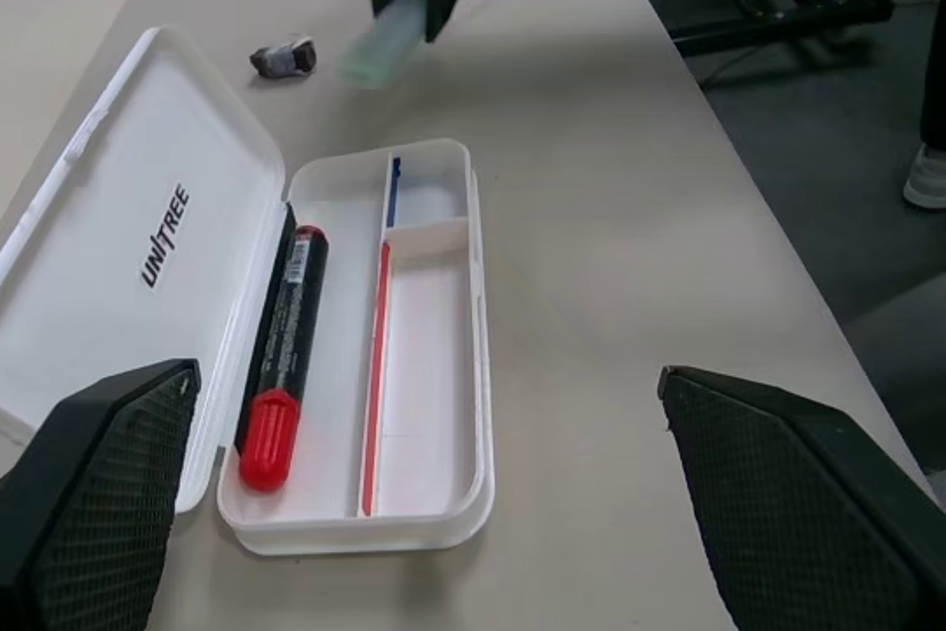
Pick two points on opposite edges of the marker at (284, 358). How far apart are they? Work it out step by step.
True size: about 1.6 cm
Edge pixels: (264, 354), (308, 363)
Size in pixels = sqrt((308 - 264)^2 + (363 - 354)^2) = 45 px
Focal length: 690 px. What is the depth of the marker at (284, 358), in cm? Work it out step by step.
Depth = focal length * true size / size in pixels = 690 * 1.6 / 45 = 24.5 cm
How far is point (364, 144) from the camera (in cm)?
34.5
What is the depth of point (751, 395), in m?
0.085
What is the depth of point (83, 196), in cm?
19.5
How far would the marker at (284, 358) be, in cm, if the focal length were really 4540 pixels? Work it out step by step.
Depth = focal length * true size / size in pixels = 4540 * 1.6 / 45 = 161.4 cm
